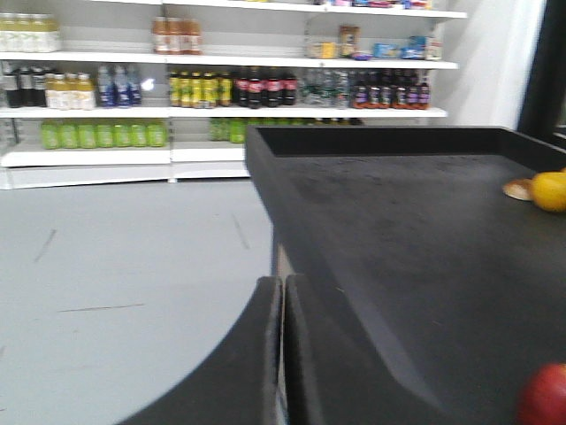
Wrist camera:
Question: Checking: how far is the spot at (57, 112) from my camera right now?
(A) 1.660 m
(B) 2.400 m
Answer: B

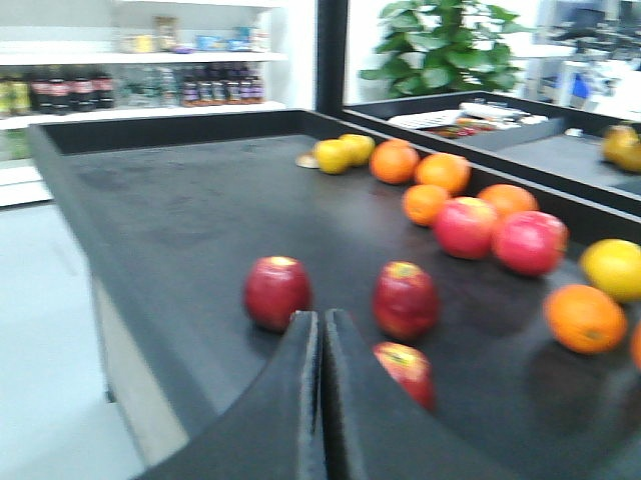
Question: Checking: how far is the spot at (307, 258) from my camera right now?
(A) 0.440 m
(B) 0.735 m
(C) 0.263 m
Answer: B

